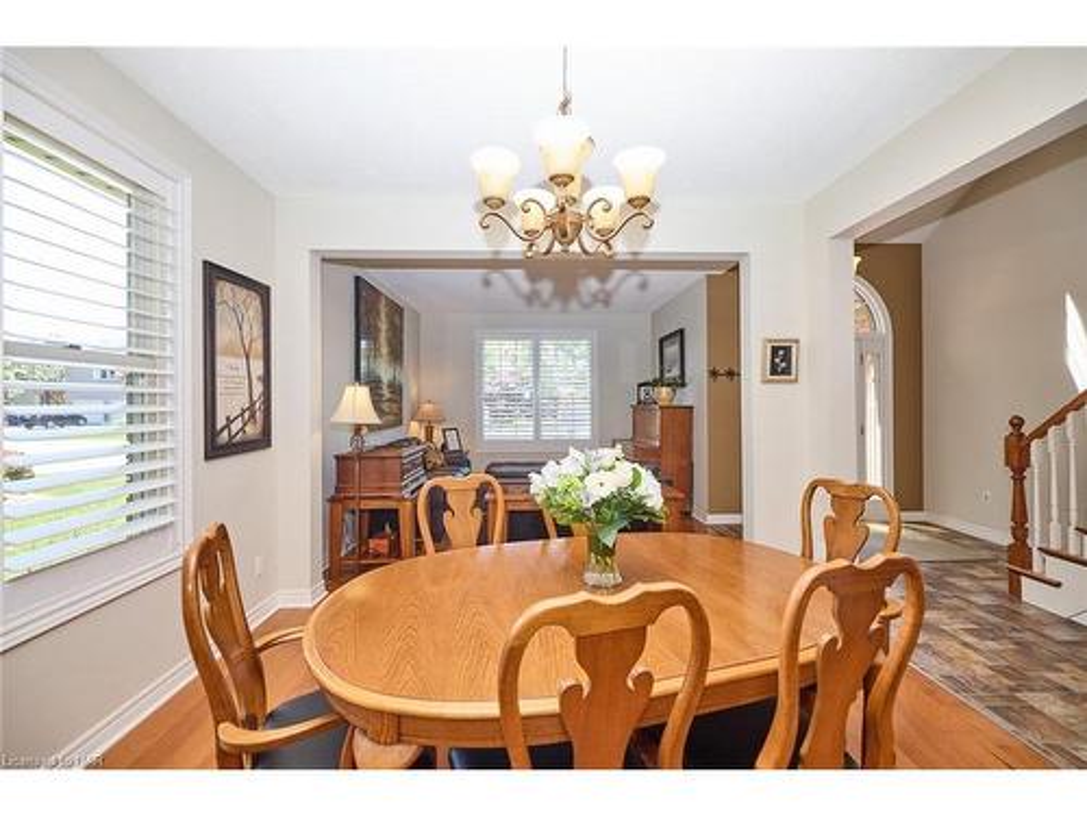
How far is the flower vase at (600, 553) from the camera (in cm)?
166.7
